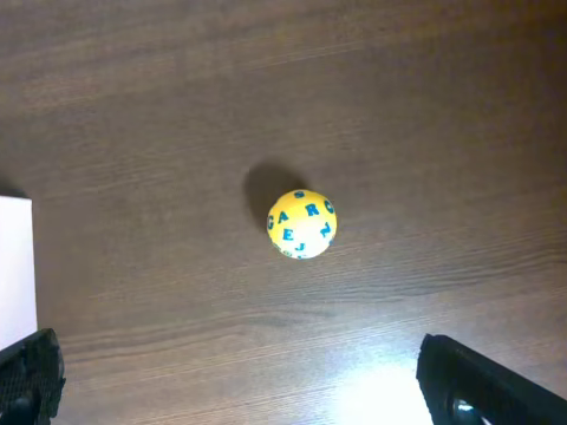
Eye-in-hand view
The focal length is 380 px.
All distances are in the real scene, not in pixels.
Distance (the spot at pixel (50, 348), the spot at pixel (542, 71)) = 53.9cm.
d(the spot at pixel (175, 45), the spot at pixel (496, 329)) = 46.3cm.
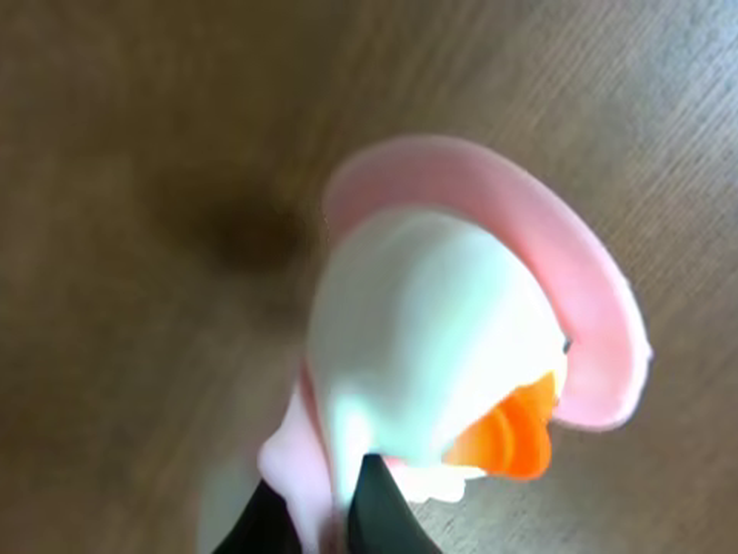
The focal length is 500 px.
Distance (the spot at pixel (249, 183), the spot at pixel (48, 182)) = 6.0cm.
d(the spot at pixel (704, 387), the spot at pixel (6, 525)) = 26.6cm.
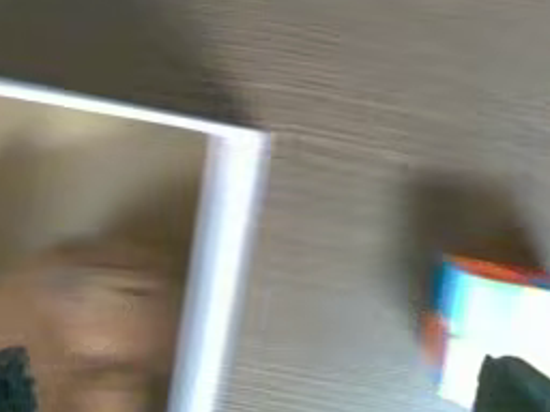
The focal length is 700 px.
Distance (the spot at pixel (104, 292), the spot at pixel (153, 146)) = 7.2cm.
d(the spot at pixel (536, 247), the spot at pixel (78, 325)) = 21.2cm.
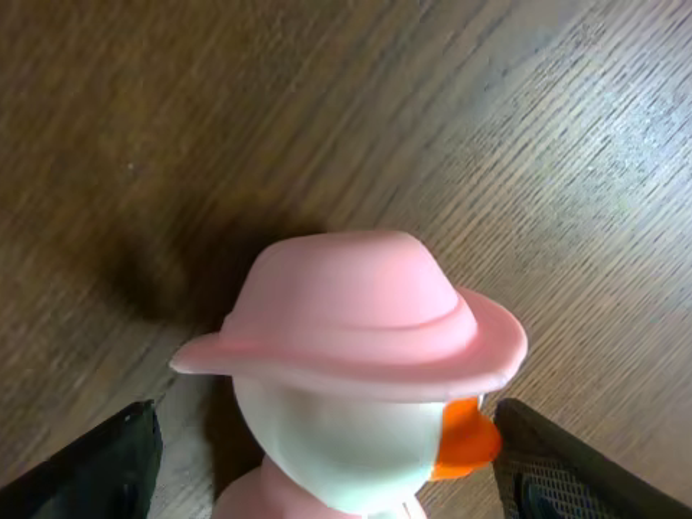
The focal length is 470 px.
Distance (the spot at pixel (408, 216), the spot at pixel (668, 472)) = 15.1cm.
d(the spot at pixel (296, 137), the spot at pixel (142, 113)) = 3.3cm.
